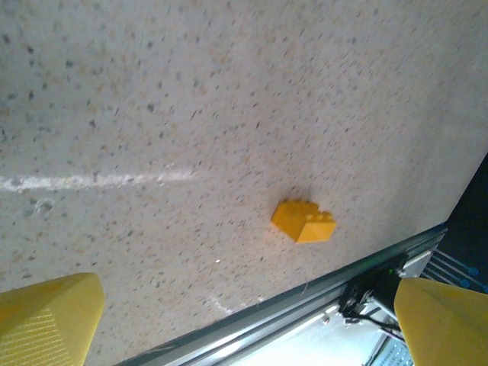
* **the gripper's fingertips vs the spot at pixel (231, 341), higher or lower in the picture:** higher
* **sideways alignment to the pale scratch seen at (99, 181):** 75mm left
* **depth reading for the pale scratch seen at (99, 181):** 148mm
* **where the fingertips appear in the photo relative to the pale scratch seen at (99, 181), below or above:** below
